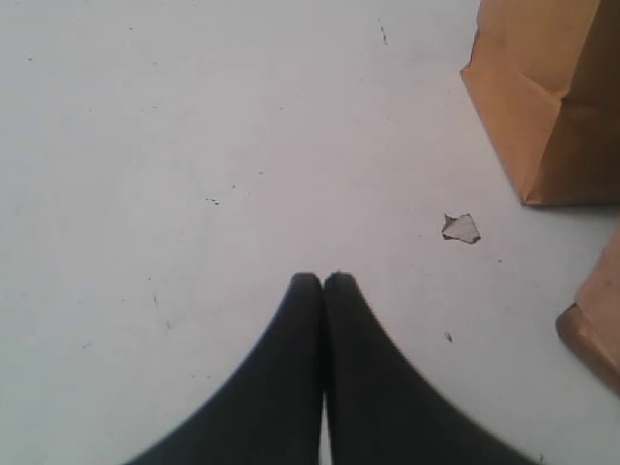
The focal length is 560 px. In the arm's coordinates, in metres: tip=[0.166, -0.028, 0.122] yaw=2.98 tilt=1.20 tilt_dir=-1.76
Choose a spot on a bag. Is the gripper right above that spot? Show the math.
Bag: at (574, 52)
Where the gripper would land: below the image
Error right in the image ≈ 0.113 m
Error up in the image ≈ 0.151 m
Image right, in the arm's axes = (cos(yaw), sin(yaw)) = (cos(2.98), sin(2.98)) = (-0.987, 0.161)
Image up, in the arm's axes = (-sin(yaw), cos(yaw)) = (-0.161, -0.987)
Move = error right × image right + error up × image up = 0.113 × (-0.987, 0.161) + 0.151 × (-0.161, -0.987) = (-0.136, -0.131) m
Target = tip + move = (0.166, -0.028) + (-0.136, -0.131) = (0.030, -0.159) m
Distance to move = √((-0.136)² + (-0.131)²) = 0.189 m
Lined up (within 0.02 m)? 0.189 ≥ 0.02, so no
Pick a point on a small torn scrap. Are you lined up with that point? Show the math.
Small torn scrap: at (460, 226)
Where the gripper would land: below the image
Error right in the image ≈ 0.089 m
Error up in the image ≈ 0.142 m
Image right, in the arm's axes = (cos(yaw), sin(yaw)) = (cos(2.98), sin(2.98)) = (-0.987, 0.161)
Image up, in the arm's axes = (-sin(yaw), cos(yaw)) = (-0.161, -0.987)
Move = error right × image right + error up × image up = 0.089 × (-0.987, 0.161) + 0.142 × (-0.161, -0.987) = (-0.111, -0.126) m
Target = tip + move = (0.166, -0.028) + (-0.111, -0.126) = (0.055, -0.154) m
Distance to move = √((-0.111)² + (-0.126)²) = 0.168 m
Lined up (within 0.02 m)? 0.168 ≥ 0.02, so no
